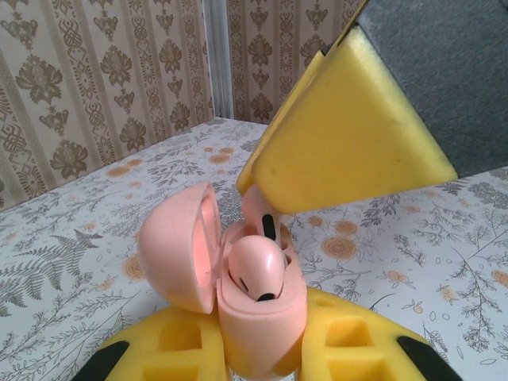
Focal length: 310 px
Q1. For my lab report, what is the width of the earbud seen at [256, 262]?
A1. 1.2 centimetres

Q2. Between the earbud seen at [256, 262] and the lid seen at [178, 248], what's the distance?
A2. 1.7 centimetres

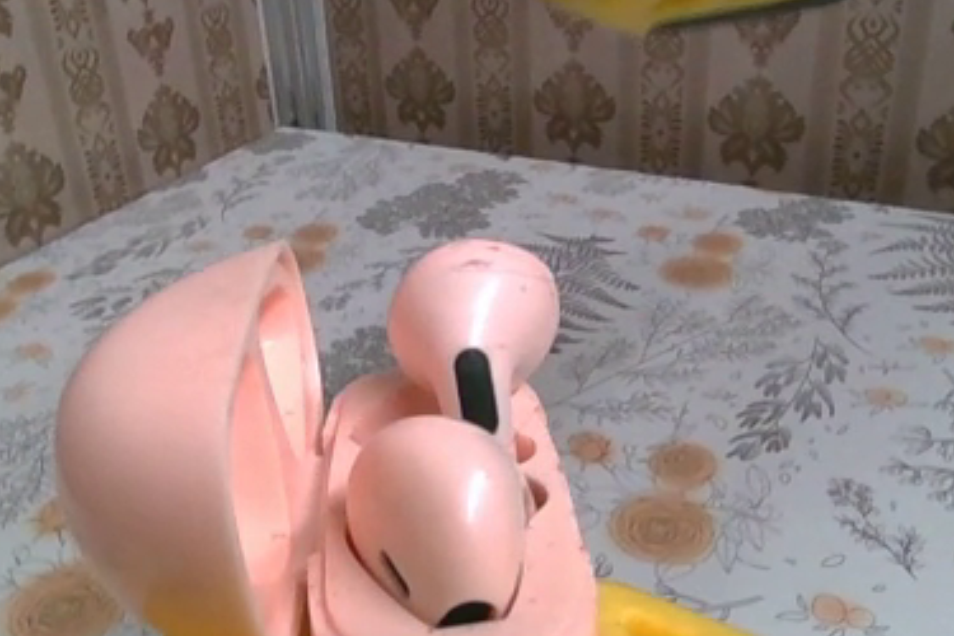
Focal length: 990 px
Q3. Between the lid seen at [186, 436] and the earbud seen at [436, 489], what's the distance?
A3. 1.7 centimetres

